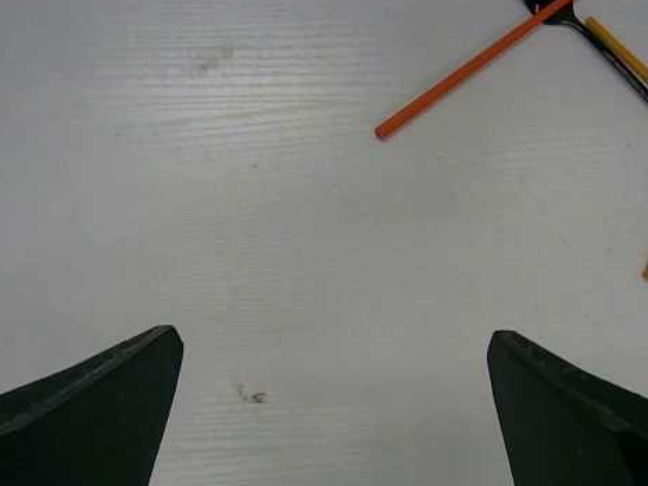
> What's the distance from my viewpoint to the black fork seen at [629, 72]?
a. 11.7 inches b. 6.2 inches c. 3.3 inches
a.
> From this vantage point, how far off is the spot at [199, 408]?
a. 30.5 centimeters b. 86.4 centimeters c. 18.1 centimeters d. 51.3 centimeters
a.
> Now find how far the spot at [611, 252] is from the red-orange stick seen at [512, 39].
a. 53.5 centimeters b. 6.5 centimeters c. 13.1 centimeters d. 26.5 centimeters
c.
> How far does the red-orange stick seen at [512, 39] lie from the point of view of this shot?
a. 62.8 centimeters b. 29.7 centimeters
b.
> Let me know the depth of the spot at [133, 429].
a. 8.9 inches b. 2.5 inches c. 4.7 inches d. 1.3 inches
c.
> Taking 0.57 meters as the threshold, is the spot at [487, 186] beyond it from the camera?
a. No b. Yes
a.
